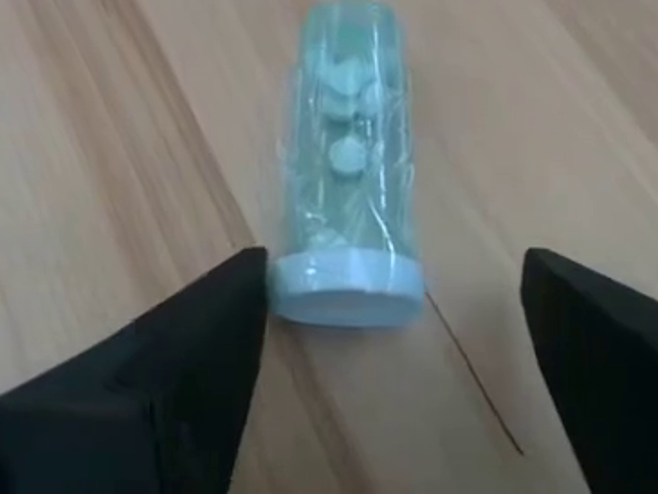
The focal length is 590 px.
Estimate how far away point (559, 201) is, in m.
0.128
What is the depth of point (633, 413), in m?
0.076
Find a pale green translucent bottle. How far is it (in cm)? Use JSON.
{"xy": [345, 274], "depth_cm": 9.0}
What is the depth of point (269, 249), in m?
0.118
